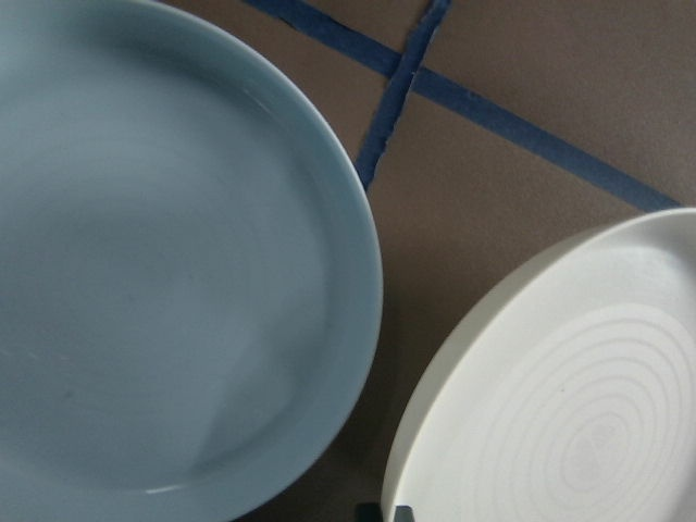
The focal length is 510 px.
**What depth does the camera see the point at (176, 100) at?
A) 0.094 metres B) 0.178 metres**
B

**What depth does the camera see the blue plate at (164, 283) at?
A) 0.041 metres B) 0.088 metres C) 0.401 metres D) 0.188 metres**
D

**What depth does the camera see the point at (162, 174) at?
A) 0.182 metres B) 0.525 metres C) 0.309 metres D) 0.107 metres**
A

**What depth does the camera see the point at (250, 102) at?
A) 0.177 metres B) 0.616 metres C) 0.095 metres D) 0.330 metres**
A

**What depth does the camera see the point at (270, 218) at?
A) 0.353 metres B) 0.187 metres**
B

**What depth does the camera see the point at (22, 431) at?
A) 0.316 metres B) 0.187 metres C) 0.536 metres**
B

